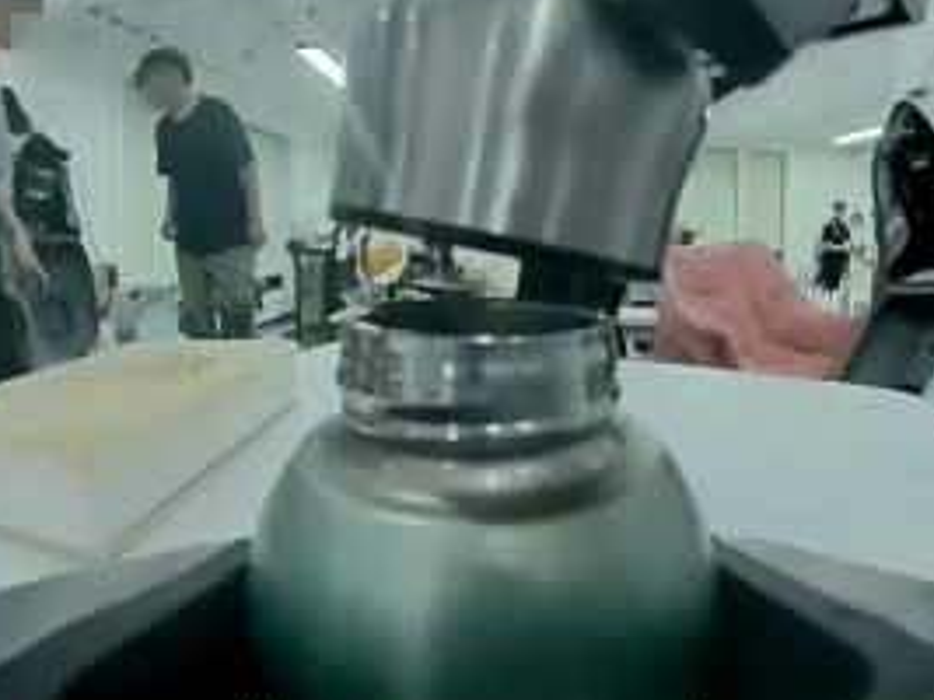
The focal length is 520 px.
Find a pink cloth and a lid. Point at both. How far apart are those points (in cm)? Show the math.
Pink cloth: at (711, 330), depth ≈ 173.2 cm
Lid: at (463, 372), depth ≈ 6.9 cm
Offset in the image plane ≈ 85.9 cm
Depth offset = 173.2 − 6.9 = 166.3 cm
Total distance = √(offset in the image plane² + depth offset²) = √(85.9² + 166.3²) = 187.2 cm
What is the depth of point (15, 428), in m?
0.187
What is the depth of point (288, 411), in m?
0.335
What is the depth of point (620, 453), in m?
0.078
